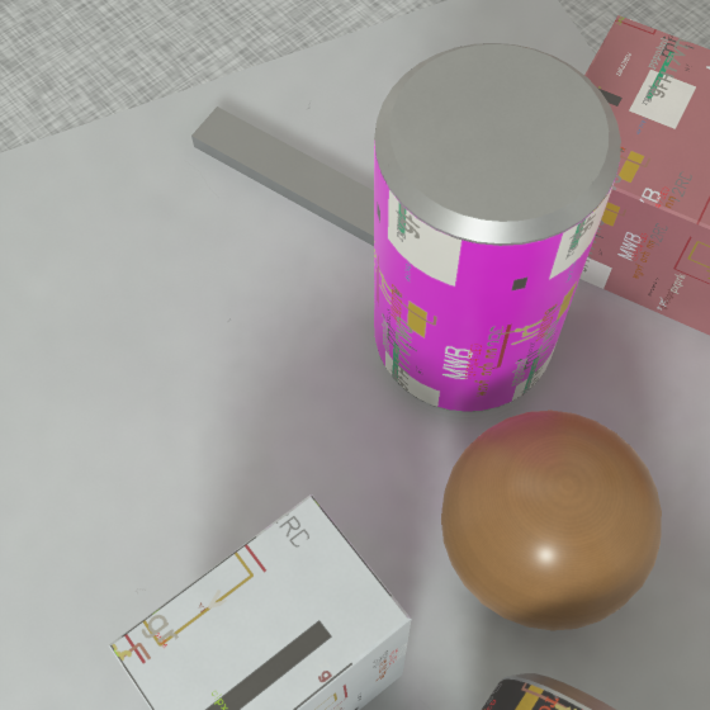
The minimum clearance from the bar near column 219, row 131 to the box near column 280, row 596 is 5 in.
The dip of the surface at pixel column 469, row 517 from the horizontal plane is 54 degrees.
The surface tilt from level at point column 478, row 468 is 50 degrees.
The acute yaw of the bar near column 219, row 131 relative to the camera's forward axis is 55 degrees.
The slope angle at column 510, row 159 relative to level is 0 degrees.
